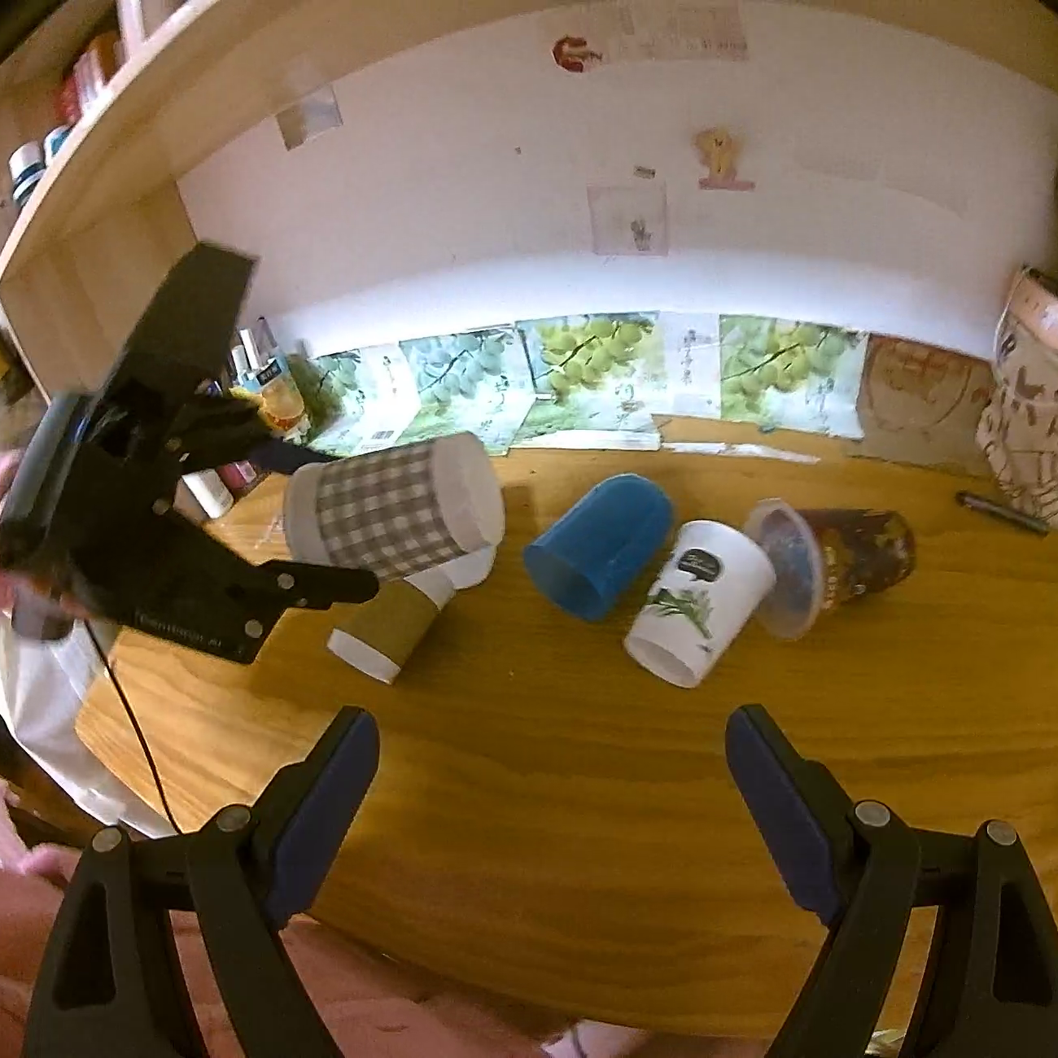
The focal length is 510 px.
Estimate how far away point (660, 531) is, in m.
0.347
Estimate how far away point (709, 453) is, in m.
0.446
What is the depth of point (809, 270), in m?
0.358
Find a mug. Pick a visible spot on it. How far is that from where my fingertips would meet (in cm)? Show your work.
Where the fingertips would meet: pixel (559, 713), depth ≈ 12.9 cm
Mug: pixel (593, 553), depth ≈ 32.1 cm
Ahead = object depth - fingertip depth = 32.1 - 12.9 = 19.2 cm
Right of the fingertips ≈ 2.3 cm
Down from the fingertips ≈ -5.0 cm
Distance = √(ahead² + right² + down²) = √(19.2² + 2.3² + (-5.0)²) = 20.0 cm
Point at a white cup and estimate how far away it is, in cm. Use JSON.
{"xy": [715, 578], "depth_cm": 27.9}
